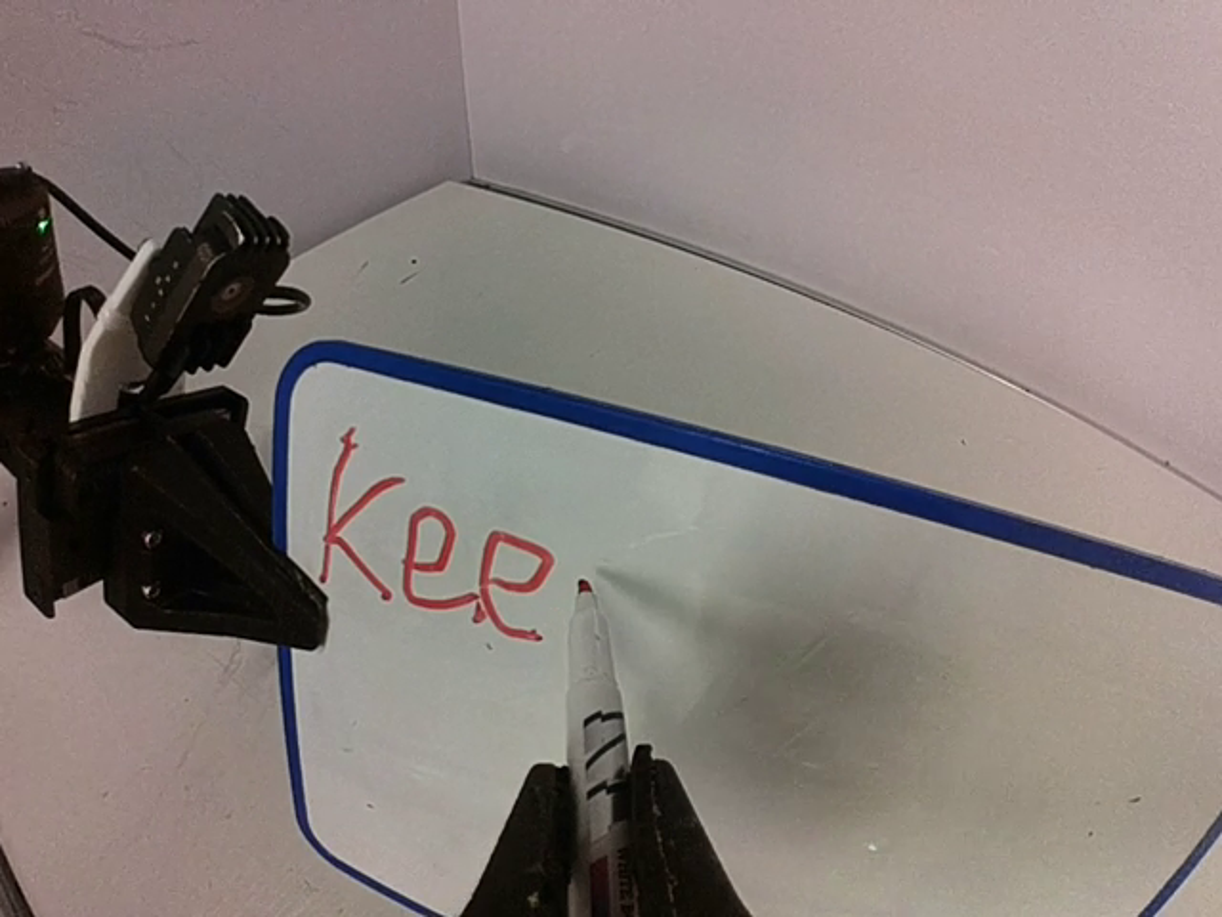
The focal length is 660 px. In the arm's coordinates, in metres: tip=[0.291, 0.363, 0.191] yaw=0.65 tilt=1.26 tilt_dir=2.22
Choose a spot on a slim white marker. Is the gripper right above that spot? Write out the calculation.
Slim white marker: at (589, 690)
Where the gripper would land: (612, 790)
Error right in the picture ≈ -0.004 m
Error up in the picture ≈ 0.019 m
Picture right, in the arm's axes = (cos(yaw), sin(yaw)) = (cos(0.65), sin(0.65)) = (0.796, 0.605)
Picture up, in the arm's axes = (-sin(yaw), cos(yaw)) = (-0.605, 0.796)
Move = error right × picture right + error up × picture up = -0.004 × (0.796, 0.605) + 0.019 × (-0.605, 0.796) = (-0.015, 0.013) m
Goal = tip + move = (0.291, 0.363) + (-0.015, 0.013) = (0.276, 0.376) m
Distance to move = √((-0.015)² + 0.013²) = 0.01985 m
Lined up (within 0.02 m)? 0.01985 < 0.02, so yes
